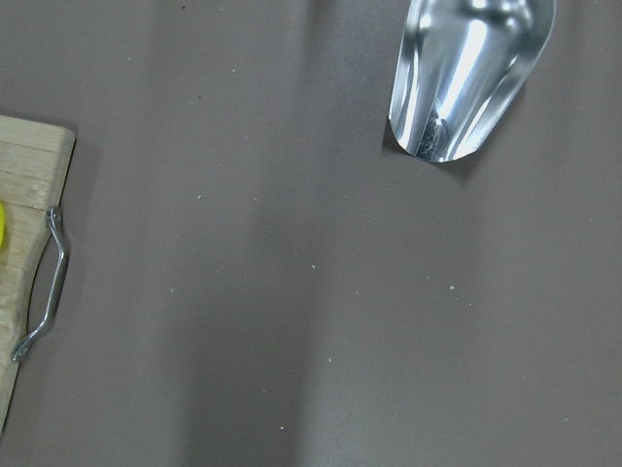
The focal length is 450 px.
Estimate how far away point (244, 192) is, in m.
0.35
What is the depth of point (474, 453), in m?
0.32
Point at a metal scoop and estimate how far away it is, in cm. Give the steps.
Position in the image: (468, 73)
Opposite edges: (397, 63), (522, 86)
Apparent size = √((522 - 397)² + (86 - 63)²) = 127 px
Actual size ≈ 9.2 cm
Depth = focal length · actual size / apparent size = 450 · 9.2 / 127 = 32.6 cm
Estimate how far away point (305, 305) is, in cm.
33.9
